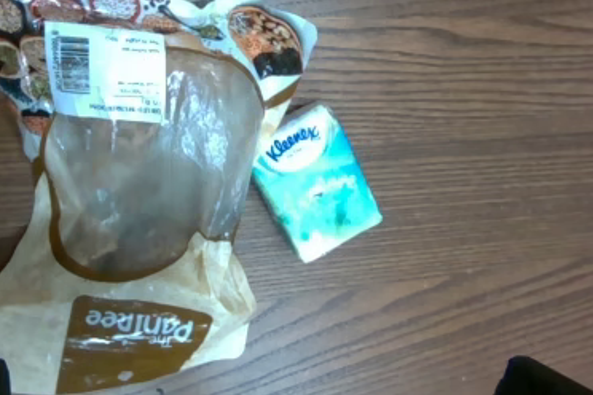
Operator: Left or right: which way does the Kleenex tissue pack travel to reach the snack bag @ column 147, row 82 in this shot?
1. right
2. left
Robot: 2
Operator: The Kleenex tissue pack is the goal: which vertical direction on screen gets the snack bag @ column 147, row 82 there?
1. down
2. up
Robot: 1
Operator: Hey, can you tell me if the Kleenex tissue pack is narrower than 8cm?
1. Yes
2. No
Robot: 1
